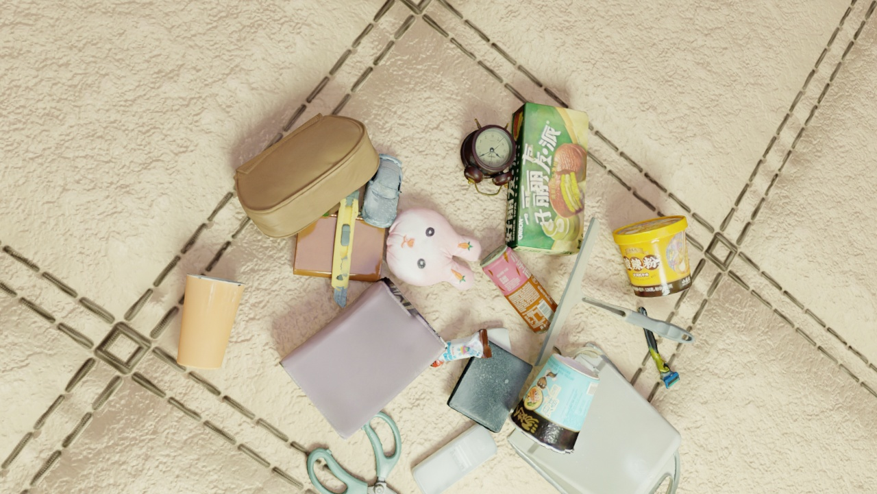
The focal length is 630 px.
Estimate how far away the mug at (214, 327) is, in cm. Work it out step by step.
Edges: (215, 278), (199, 369)
Actual size ≈ 12.8 cm
Size in pixels = √((215 - 199)² + (369 - 278)²) = 92 px
Distance from the camera = focal length · actual size / size in pixels = 630 · 12.8 / 92 = 87.7 cm
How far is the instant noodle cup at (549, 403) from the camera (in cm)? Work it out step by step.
Edges: (578, 361), (535, 441)
Actual size ≈ 13.6 cm
Size in pixels = √((578 - 535)² + (441 - 361)²) = 91 px
Distance from the camera = focal length · actual size / size in pixels = 630 · 13.6 / 91 = 94.2 cm
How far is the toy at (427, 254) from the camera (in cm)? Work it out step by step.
Edges: (385, 248), (481, 248)
Actual size ≈ 14.9 cm
Size in pixels = 481 - 385 = 96 px
Distance from the camera = focal length · actual size / size in pixels = 630 · 14.9 / 96 = 97.8 cm
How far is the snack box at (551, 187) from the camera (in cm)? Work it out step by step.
Edges: (551, 106), (542, 252)
Actual size ≈ 24.1 cm
Size in pixels = √((551 - 542)² + (252 - 106)²) = 146 px
Distance from the camera = focal length · actual size / size in pixels = 630 · 24.1 / 146 = 104.0 cm
